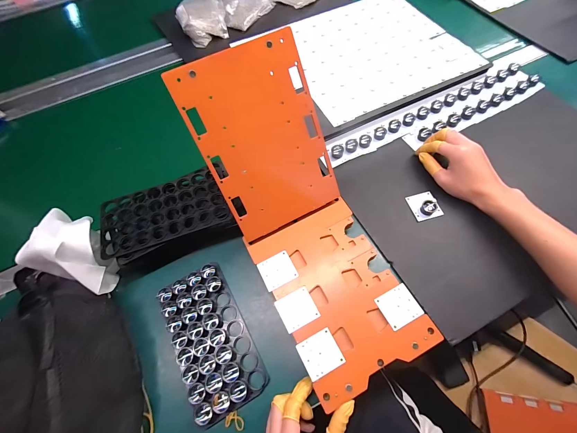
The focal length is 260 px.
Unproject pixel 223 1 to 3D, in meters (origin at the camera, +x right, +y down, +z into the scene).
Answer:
(-0.183, -0.604, 0.738)

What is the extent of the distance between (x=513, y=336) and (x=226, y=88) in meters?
1.018

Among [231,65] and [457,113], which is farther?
[457,113]

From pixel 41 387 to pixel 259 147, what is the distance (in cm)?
40.5

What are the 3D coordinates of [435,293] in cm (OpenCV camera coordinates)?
(21.3, 11.1, 37.9)

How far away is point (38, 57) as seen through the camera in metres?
1.022

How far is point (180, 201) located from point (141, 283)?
141 millimetres

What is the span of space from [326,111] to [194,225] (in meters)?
0.343

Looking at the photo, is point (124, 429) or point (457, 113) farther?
point (457, 113)

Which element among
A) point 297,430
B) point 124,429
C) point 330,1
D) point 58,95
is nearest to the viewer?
point 297,430

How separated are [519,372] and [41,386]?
1.103 m

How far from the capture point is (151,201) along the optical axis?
0.409 metres

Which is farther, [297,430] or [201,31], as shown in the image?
[201,31]

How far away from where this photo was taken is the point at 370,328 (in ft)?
1.106

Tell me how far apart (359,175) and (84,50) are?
144.3cm

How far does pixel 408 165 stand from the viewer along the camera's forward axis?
0.472 metres

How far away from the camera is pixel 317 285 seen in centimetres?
36.5

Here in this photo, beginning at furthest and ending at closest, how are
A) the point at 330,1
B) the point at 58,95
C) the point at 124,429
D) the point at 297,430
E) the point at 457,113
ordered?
the point at 330,1 → the point at 58,95 → the point at 457,113 → the point at 124,429 → the point at 297,430

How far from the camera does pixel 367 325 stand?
0.339m

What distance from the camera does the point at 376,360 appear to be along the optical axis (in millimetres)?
320

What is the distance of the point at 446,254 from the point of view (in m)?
0.398

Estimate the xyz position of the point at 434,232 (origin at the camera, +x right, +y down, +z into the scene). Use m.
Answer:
(0.230, 0.025, 0.413)

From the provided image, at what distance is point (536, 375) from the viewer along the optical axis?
75.4 cm
